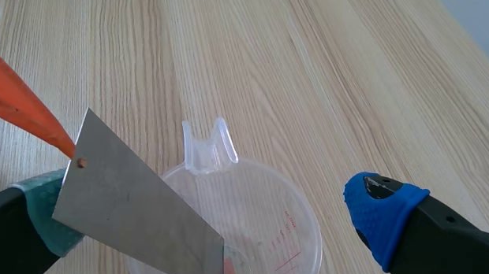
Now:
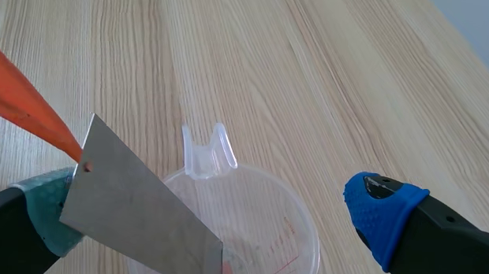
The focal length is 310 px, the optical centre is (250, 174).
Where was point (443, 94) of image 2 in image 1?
[447, 87]
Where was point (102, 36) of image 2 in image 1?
[101, 32]
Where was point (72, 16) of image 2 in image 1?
[71, 11]
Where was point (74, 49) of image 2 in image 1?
[73, 45]
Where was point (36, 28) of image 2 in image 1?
[35, 24]
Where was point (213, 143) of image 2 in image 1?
[213, 138]
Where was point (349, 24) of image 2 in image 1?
[350, 18]
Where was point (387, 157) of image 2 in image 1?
[390, 151]
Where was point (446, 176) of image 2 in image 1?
[450, 171]
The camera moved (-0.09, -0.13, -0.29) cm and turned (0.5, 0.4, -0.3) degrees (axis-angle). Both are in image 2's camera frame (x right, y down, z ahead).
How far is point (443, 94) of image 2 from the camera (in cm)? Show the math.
Same point in image 1: (447, 87)
Lens distortion: small
Corrected for the turn = (447, 87) rotated by (-0.5, -0.4, 0.3) degrees = (444, 91)
Shift in y = 91 - 94 = -3 px, too small to triangulate
Depth ≈ 35.6 cm
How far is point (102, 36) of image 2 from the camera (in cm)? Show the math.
Same point in image 1: (101, 32)
Lens distortion: small
Corrected for the turn = (101, 32) rotated by (-0.5, -0.4, 0.3) degrees = (100, 34)
Shift in x = 100 - 102 = -2 px, too small to triangulate
Depth ≈ 33.4 cm
